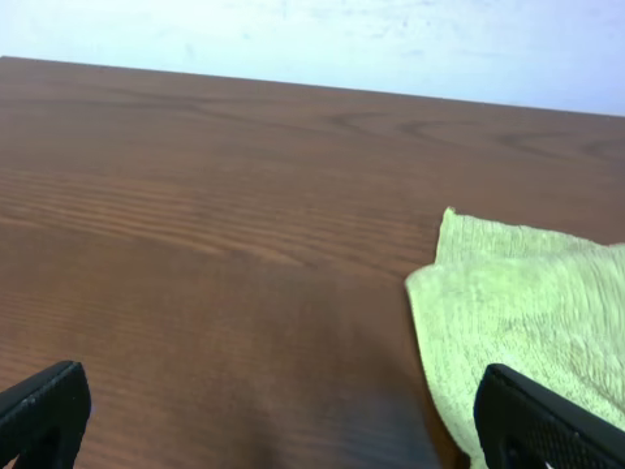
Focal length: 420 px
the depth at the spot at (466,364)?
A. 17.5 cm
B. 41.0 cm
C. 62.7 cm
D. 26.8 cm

D

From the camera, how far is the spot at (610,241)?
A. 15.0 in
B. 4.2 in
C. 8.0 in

A

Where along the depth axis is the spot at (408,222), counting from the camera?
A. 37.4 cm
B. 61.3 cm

A

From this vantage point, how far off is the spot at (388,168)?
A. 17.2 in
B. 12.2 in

A

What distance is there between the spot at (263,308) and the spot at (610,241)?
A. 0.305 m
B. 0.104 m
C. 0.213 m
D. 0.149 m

A

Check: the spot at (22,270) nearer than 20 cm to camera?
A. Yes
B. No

B

